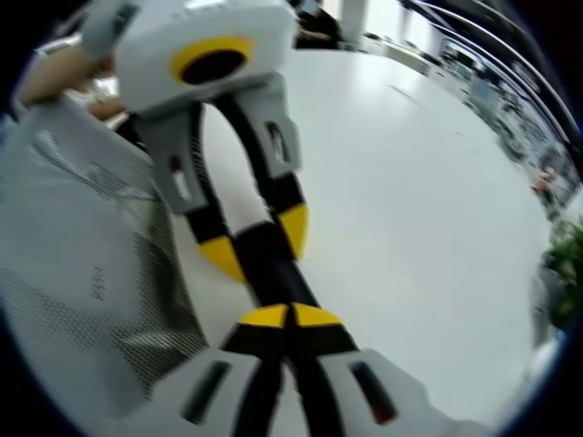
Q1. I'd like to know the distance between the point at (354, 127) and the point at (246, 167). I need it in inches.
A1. It comes to 6.7 inches.

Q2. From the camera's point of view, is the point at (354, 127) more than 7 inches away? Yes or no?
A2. Yes

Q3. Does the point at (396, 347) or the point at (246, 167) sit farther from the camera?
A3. That would be the point at (246, 167).

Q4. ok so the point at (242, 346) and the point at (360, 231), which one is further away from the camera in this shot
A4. The point at (360, 231), I'd say.

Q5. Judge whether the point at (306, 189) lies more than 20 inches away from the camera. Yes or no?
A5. No

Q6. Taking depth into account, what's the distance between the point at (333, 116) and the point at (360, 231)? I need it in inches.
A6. Around 7.8 inches, point to point.

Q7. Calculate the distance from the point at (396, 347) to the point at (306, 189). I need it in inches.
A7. Around 6.8 inches.

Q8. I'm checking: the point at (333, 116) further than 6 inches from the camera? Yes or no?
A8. Yes

